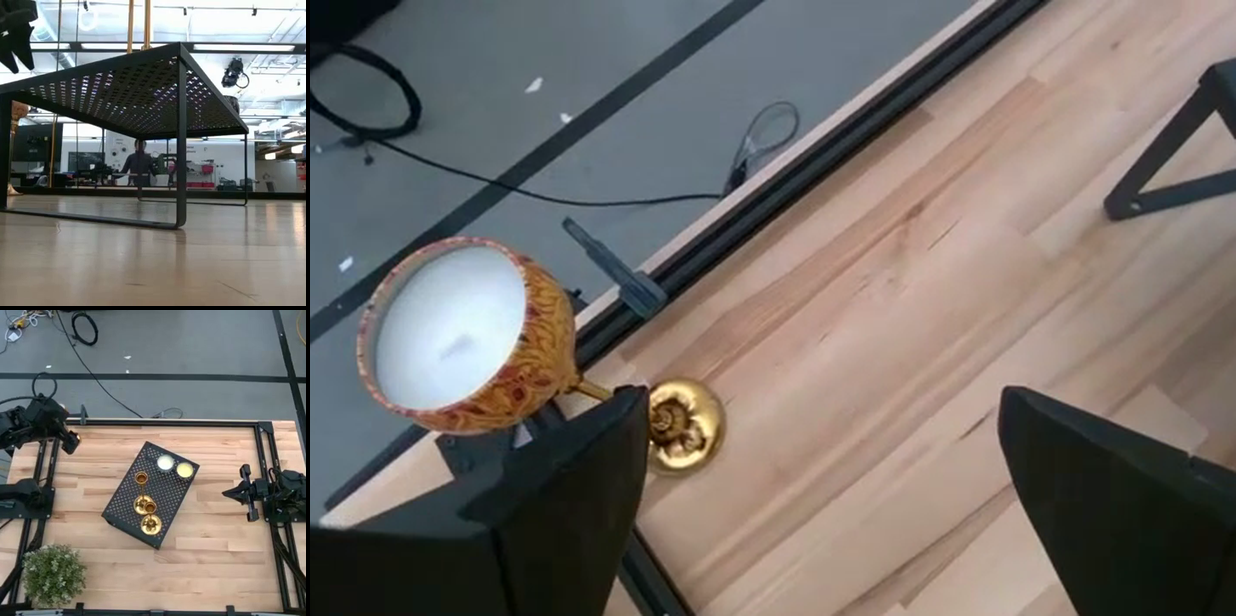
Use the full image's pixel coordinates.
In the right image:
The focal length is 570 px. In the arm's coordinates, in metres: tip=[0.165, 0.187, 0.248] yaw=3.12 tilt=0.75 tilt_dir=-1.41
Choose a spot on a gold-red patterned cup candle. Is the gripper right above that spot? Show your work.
Gold-red patterned cup candle: at (468, 336)
Spot straight below the gripper: (869, 505)
Gap right in the image ≈ -0.117 m
Gap up in the image ≈ 0.036 m
Image right, in the arm's axes = (cos(yaw), sin(yaw)) = (cos(3.12), sin(3.12)) = (-1.000, 0.022)
Image up, in the arm's axes = (-sin(yaw), cos(yaw)) = (-0.022, -1.000)
Move = gap right * image right + gap up * image up = -0.117 * (-1.000, 0.022) + 0.036 * (-0.022, -1.000) = (0.116, -0.039) m
Target = tip + move = (0.165, 0.187) + (0.116, -0.039) = (0.281, 0.148) m
Length of the move = sqrt(0.116^2 + (-0.039)^2) = 0.122 m
Lined up (within 0.02 m)? 0.122 >= 0.02, so no
